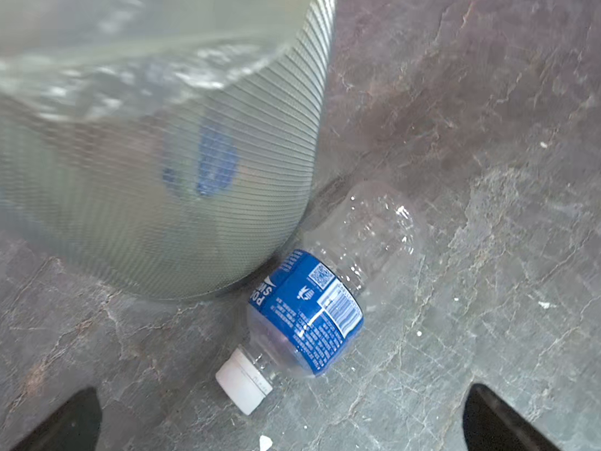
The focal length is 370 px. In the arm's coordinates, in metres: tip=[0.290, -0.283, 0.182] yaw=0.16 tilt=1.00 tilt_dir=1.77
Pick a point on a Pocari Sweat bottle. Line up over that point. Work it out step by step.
Pocari Sweat bottle: at (304, 309)
Spot straight below the gripper: (293, 423)
Offset right in the image ≈ 0.009 m
Offset up in the image ≈ 0.051 m
Image right, in the arm's axes = (cos(yaw), sin(yaw)) = (cos(0.16), sin(0.16)) = (0.987, 0.159)
Image up, in the arm's axes = (-sin(yaw), cos(yaw)) = (-0.159, 0.987)
Move = offset right × image right + offset up × image up = 0.009 × (0.987, 0.159) + 0.051 × (-0.159, 0.987) = (0.001, 0.052) m
New position = tip + move = (0.290, -0.283) + (0.001, 0.052) = (0.291, -0.231) m
Length of the move = √(0.001² + 0.052²) = 0.052 m
Lined up before moving (within 0.02 m)? 0.052 ≥ 0.02, so no
